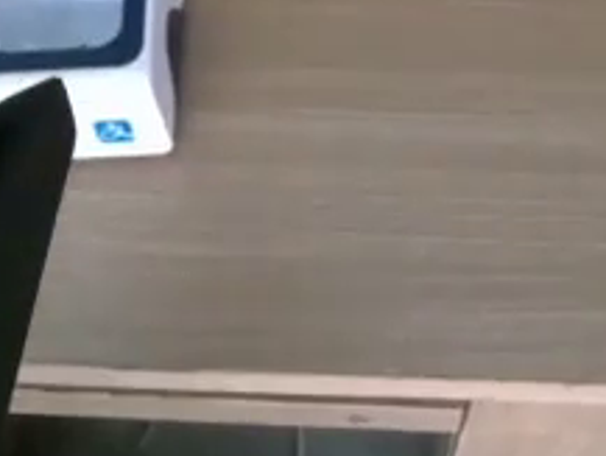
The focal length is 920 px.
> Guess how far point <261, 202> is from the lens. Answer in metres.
About 0.415 metres from the camera.
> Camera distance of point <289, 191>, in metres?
Point <289, 191> sits about 0.416 metres away.
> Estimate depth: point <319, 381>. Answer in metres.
Around 0.381 metres.
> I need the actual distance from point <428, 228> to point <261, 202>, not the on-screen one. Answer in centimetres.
They're about 7.6 centimetres apart.
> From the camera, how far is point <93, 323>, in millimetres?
Approximately 394 millimetres.
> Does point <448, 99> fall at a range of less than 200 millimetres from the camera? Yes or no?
no
